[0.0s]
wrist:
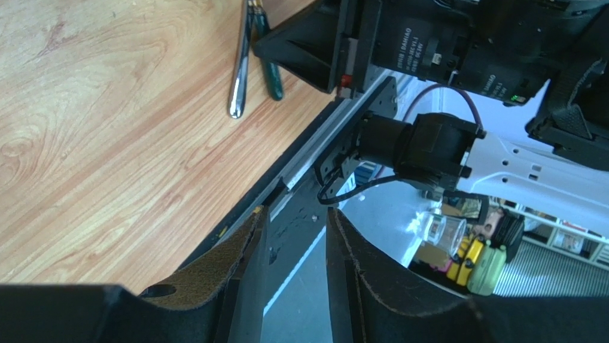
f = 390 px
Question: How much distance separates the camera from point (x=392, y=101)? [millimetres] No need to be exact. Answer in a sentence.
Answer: The estimated depth of point (x=392, y=101) from the camera is 570 millimetres.

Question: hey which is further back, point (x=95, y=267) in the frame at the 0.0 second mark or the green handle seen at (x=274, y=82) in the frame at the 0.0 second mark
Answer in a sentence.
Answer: From the camera's viewpoint, the farther of point (x=95, y=267) in the frame at the 0.0 second mark and the green handle seen at (x=274, y=82) in the frame at the 0.0 second mark is the green handle seen at (x=274, y=82) in the frame at the 0.0 second mark.

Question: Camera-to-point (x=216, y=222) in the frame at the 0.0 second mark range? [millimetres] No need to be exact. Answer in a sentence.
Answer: The distance between the camera and point (x=216, y=222) in the frame at the 0.0 second mark comes out to 360 millimetres.

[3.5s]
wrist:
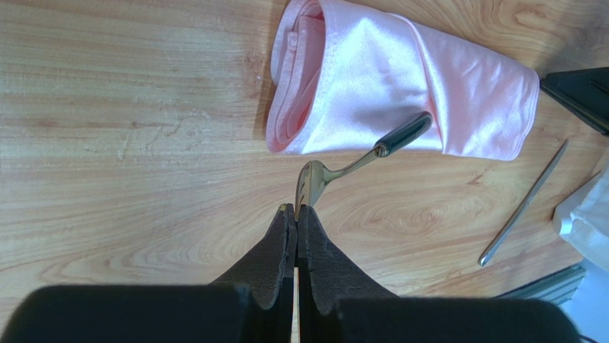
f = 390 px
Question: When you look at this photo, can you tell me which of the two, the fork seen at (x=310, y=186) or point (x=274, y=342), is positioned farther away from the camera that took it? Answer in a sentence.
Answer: Measured from the camera, the farther of the fork seen at (x=310, y=186) and point (x=274, y=342) is the fork seen at (x=310, y=186).

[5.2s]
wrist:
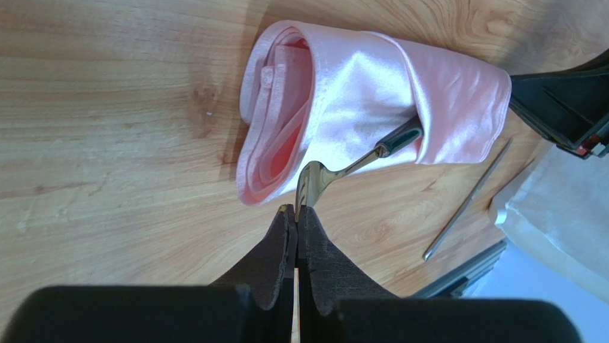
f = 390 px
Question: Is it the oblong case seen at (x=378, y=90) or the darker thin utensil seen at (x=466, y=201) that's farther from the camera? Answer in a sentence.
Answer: Checking the oblong case seen at (x=378, y=90) against the darker thin utensil seen at (x=466, y=201), the farther from the camera turns out to be the darker thin utensil.

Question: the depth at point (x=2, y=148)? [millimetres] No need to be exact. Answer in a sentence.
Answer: Seen from the camera, point (x=2, y=148) lies at a depth of 124 millimetres.

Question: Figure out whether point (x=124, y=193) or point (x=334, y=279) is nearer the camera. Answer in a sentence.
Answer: Weighing point (x=334, y=279) against point (x=124, y=193) for camera distance, the nearer is point (x=334, y=279).

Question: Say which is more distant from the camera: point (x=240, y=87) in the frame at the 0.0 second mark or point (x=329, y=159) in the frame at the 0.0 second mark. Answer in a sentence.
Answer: Of point (x=240, y=87) in the frame at the 0.0 second mark and point (x=329, y=159) in the frame at the 0.0 second mark, the one sitting further away is point (x=329, y=159) in the frame at the 0.0 second mark.

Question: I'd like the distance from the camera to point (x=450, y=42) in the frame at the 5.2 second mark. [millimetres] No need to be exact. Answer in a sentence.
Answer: As far as I can tell, point (x=450, y=42) in the frame at the 5.2 second mark is 276 millimetres from the camera.

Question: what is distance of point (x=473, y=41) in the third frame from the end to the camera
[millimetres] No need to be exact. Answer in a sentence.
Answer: The depth of point (x=473, y=41) in the third frame from the end is 232 millimetres.

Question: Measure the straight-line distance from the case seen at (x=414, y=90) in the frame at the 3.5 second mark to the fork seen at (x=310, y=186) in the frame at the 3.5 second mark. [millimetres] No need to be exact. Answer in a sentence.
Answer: Taking depth into account, the case seen at (x=414, y=90) in the frame at the 3.5 second mark and the fork seen at (x=310, y=186) in the frame at the 3.5 second mark are 136 millimetres apart.

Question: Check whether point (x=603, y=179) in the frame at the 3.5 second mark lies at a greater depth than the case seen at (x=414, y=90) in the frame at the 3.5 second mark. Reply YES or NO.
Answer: YES

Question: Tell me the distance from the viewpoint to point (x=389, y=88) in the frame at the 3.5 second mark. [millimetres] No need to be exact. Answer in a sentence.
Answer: The distance between the camera and point (x=389, y=88) in the frame at the 3.5 second mark comes out to 243 millimetres.

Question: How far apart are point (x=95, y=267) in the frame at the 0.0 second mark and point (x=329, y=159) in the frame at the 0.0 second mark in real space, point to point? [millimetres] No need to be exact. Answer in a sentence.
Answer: The direct distance between point (x=95, y=267) in the frame at the 0.0 second mark and point (x=329, y=159) in the frame at the 0.0 second mark works out to 285 millimetres.

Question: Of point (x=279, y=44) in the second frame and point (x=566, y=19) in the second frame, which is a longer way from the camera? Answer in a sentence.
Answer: Out of point (x=279, y=44) in the second frame and point (x=566, y=19) in the second frame, the one further from the camera is point (x=566, y=19) in the second frame.

